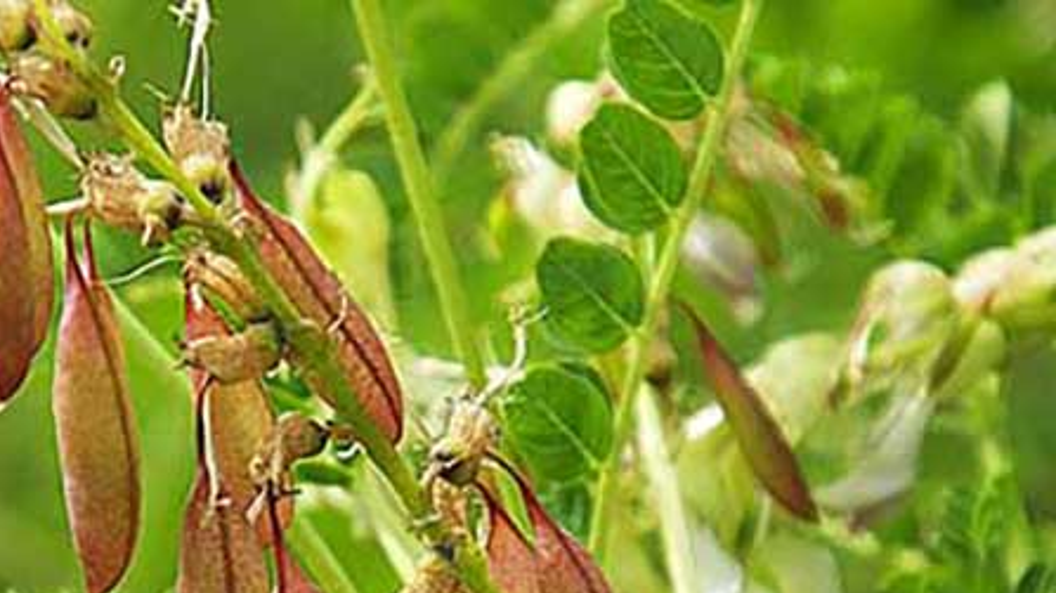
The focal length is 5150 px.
Any idea how far the unripe pod at (x=98, y=426) is from pixel (x=707, y=587) in cm?
8.1 cm
Please estimate how far pixel (x=617, y=336) lies from pixel (x=957, y=587). I need it in cm.
4.7 cm
Farther one, the unripe pod at (x=98, y=426) or pixel (x=707, y=587)?
pixel (x=707, y=587)
Would you say pixel (x=745, y=142) lies more than 30 cm from where the camera is? (yes/no)
yes
How far is pixel (x=957, y=587) from where the picture was taken in cm?
43.9 cm
